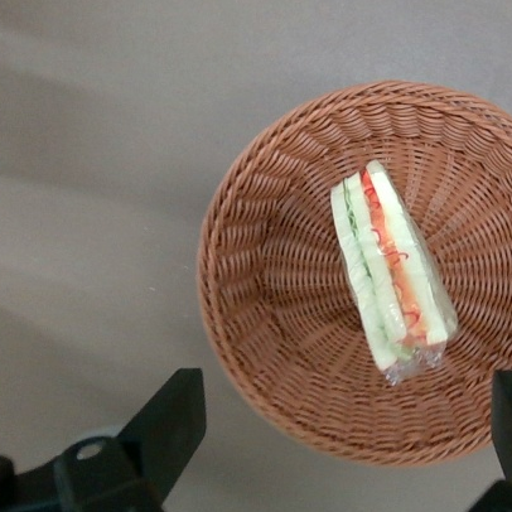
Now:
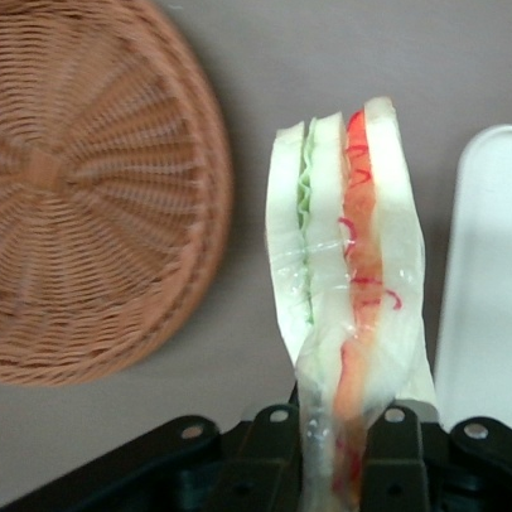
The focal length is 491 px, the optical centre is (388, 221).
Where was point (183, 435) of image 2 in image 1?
on the gripper
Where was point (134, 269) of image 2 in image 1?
[443, 366]
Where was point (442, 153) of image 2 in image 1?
out of view
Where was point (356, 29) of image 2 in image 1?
out of view
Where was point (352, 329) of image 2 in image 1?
out of view
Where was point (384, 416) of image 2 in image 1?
on the gripper
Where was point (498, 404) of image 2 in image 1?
out of view
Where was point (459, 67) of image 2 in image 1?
out of view
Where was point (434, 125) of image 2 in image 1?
out of view
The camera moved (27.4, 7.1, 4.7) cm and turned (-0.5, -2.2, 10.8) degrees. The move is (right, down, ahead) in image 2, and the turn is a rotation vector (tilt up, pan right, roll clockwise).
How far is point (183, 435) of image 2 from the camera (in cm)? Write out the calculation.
Match in image 1: it moves with the camera, so can't triangulate
Estimated depth ≈ 10.6 cm
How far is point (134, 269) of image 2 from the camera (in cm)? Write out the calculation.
Match in image 1: (443, 366)
Lens distortion: small
With the camera's turn undone = (443, 366) rotated by (0.5, 2.2, -10.8) degrees = (488, 348)
Parallax in x = 488 − 134 = 354 px
Pixels from centre = 488 − 388 = 100 px
Depth = (focal length × move right − pixels from centre × move ahead) ÷ parallax = (491 × 27.4 − 100 × 4.7) ÷ 354 = (13453.4 − 470) ÷ 354 = 12983.4 ÷ 354 = 36.7 cm
